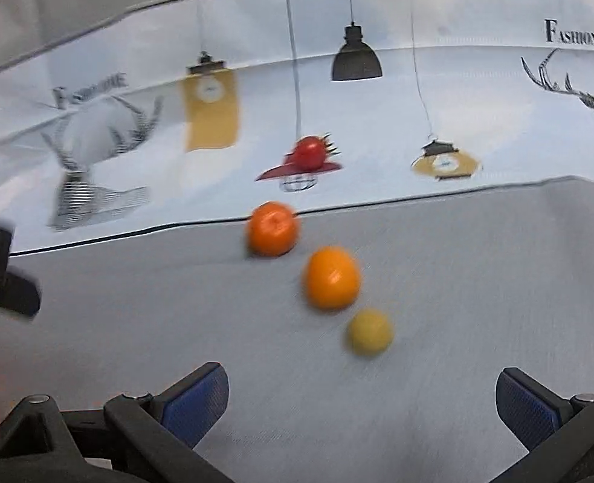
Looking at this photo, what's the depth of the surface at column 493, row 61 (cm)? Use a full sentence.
The range from the camera to the surface at column 493, row 61 is 47.5 cm.

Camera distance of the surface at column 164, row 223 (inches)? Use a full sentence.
In camera coordinates, the surface at column 164, row 223 has a depth of 16.0 in.

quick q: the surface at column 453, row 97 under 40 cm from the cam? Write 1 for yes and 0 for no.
0

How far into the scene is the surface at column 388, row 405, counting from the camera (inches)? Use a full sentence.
Along the camera's viewing axis, the surface at column 388, row 405 is 9.1 in out.

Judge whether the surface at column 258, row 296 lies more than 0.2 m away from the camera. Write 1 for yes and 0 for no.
1

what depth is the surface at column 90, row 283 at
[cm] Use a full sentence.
Measured from the camera, the surface at column 90, row 283 is 36.0 cm away.

